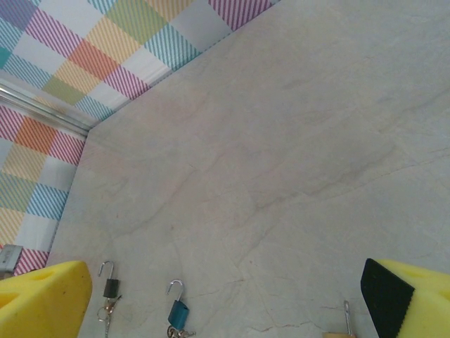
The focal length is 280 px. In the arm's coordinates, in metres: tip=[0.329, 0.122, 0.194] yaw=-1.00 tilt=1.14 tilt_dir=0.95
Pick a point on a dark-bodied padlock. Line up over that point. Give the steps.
Dark-bodied padlock: at (111, 288)
Going straight down, the gripper lands at: (375, 308)
Offset right in the image: about -0.382 m
Offset up in the image: about 0.049 m
Image right, in the arm's axes = (cos(yaw), sin(yaw)) = (cos(-1.00), sin(-1.00)) = (0.540, -0.841)
Image up, in the arm's axes = (-sin(yaw), cos(yaw)) = (0.841, 0.540)
Move = offset right * image right + offset up * image up = -0.382 * (0.540, -0.841) + 0.049 * (0.841, 0.540) = (-0.165, 0.348) m
Target = tip + move = (0.329, 0.122) + (-0.165, 0.348) = (0.164, 0.470) m
Distance to move = sqrt((-0.165)^2 + 0.348^2) = 0.385 m
Already lined up (within 0.02 m)? 0.385 >= 0.02, so no
